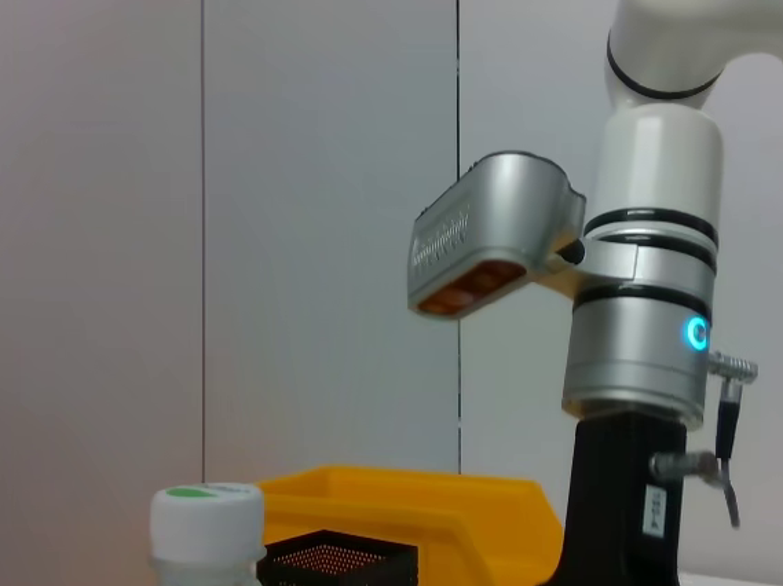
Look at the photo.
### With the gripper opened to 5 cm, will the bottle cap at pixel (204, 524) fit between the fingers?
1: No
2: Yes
2: Yes

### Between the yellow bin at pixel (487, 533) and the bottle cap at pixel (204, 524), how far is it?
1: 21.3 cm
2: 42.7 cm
2: 42.7 cm

